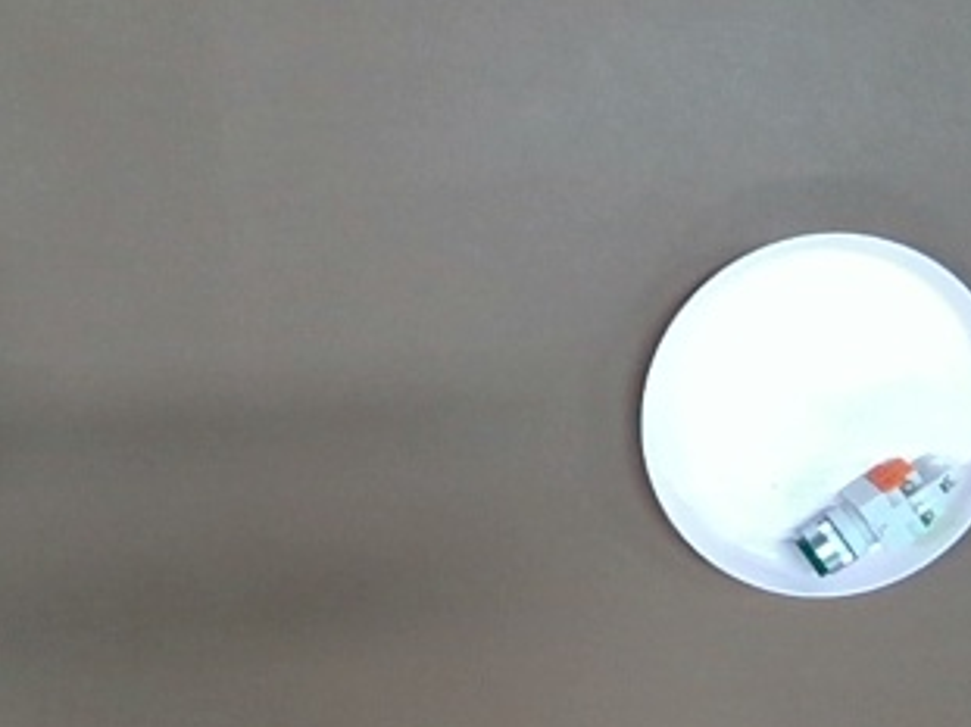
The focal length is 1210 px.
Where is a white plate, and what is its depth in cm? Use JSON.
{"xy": [828, 357], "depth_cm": 61.2}
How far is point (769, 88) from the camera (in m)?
0.593
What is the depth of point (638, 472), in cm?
63.0
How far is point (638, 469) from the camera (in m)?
0.630
